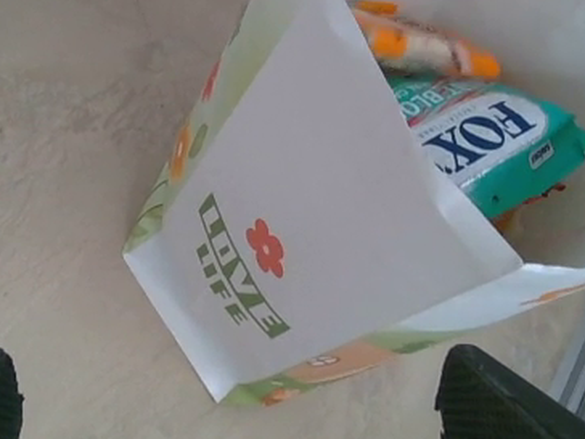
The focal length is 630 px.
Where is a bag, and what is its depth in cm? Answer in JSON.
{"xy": [302, 246], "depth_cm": 25.3}
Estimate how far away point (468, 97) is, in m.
0.29
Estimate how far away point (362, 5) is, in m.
0.34
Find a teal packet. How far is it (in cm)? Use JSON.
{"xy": [507, 145], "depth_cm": 27.6}
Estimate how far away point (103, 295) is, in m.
0.38
